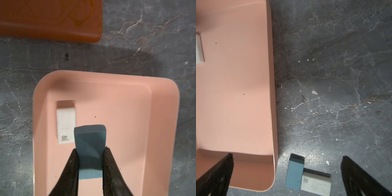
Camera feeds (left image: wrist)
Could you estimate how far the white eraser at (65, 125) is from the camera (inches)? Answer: roughly 5.5 inches
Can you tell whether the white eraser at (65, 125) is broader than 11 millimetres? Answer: yes
